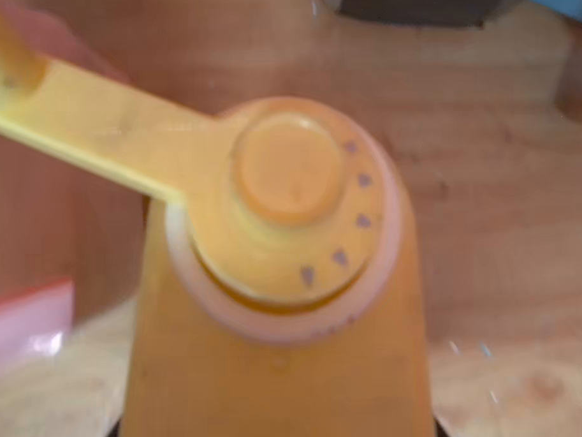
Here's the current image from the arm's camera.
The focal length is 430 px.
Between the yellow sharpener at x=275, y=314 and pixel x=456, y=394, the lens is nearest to the yellow sharpener at x=275, y=314.
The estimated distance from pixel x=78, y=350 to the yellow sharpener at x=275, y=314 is 10.2 cm.
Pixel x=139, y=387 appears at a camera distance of 6.4 cm.
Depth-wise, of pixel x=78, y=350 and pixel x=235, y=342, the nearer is pixel x=235, y=342.
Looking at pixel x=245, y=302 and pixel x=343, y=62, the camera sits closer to pixel x=245, y=302.
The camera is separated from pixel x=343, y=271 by 6.1 cm.
